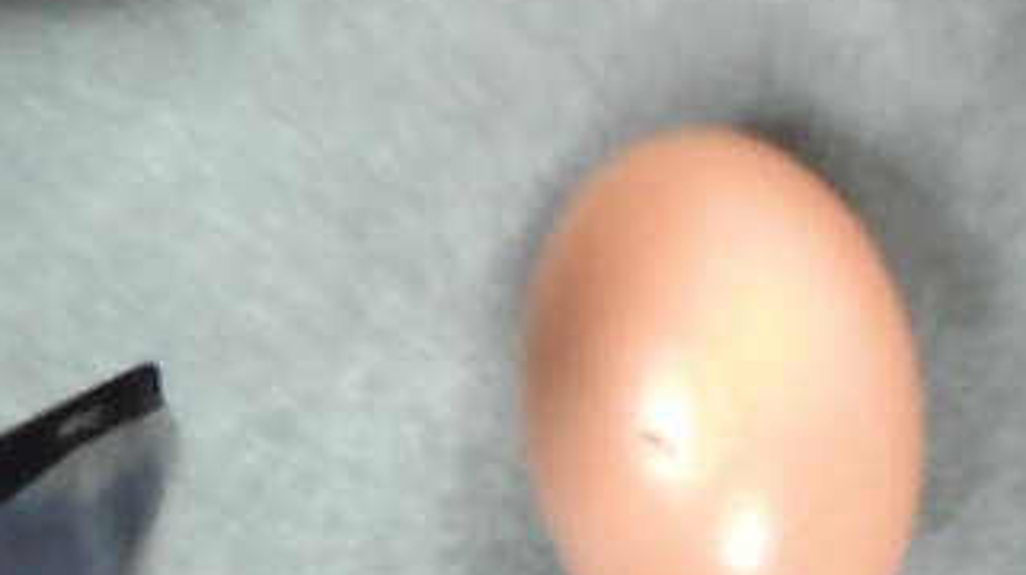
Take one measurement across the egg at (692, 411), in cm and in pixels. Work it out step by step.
Real span: about 4.4 cm
Edges: (523, 421), (922, 399)
Span in pixels = sqrt((922 - 523)^2 + (421 - 399)^2) = 400 px
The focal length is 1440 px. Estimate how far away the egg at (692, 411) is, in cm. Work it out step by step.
Depth = focal length * real span / span in pixels = 1440 * 4.4 / 400 = 15.8 cm
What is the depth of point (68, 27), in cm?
19.0
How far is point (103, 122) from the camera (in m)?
0.188
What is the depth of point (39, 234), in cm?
18.6
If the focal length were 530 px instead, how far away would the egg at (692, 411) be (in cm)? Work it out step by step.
Depth = focal length * real span / span in pixels = 530 * 4.4 / 400 = 5.8 cm
